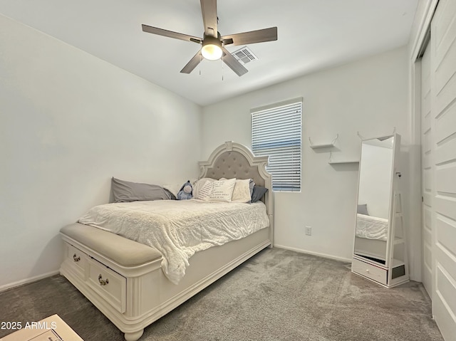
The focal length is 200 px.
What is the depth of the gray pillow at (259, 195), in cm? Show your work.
Edge pixels: (259, 185), (255, 202)
True size ≈ 25.7 cm
Size in the image = √((259 − 255)² + (202 − 185)²) = 17 px
Depth = focal length × true size / size in the image = 200 × 25.7 / 17 = 302.4 cm
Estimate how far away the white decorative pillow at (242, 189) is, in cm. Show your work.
Edge pixels: (241, 179), (241, 202)
True size ≈ 33.2 cm
Size in the image = 202 − 179 = 23 px
Depth = focal length × true size / size in the image = 200 × 33.2 / 23 = 288.7 cm
